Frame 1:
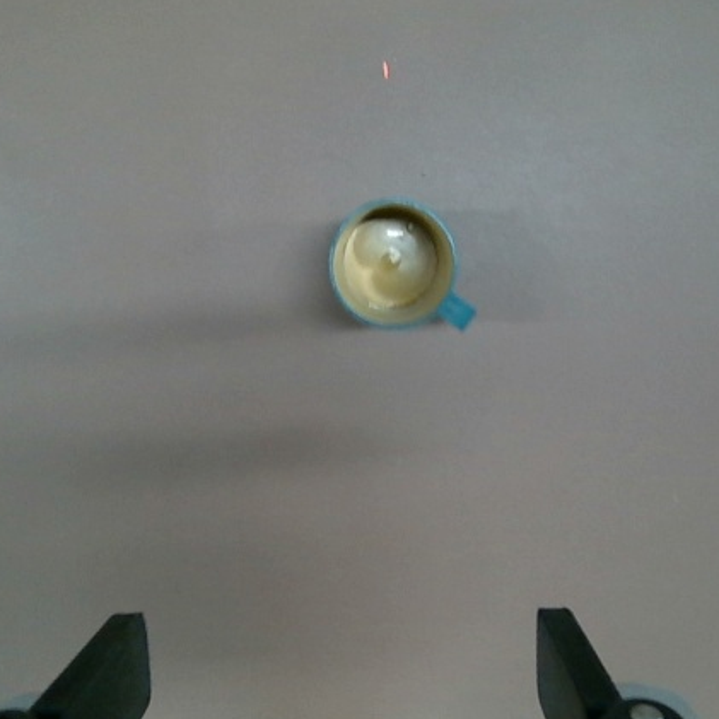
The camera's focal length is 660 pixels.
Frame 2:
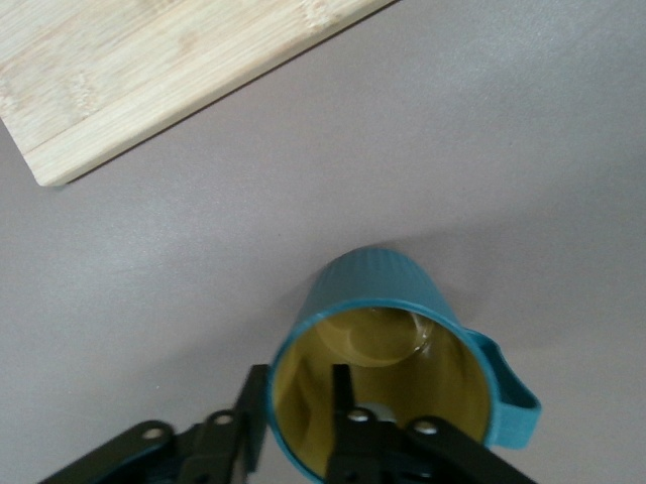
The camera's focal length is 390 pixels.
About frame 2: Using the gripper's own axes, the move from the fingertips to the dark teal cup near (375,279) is 1.2 inches right, 1.8 inches up and 0.0 inches forward.
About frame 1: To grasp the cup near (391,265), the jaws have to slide right.
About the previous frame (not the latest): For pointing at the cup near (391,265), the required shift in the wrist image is up.
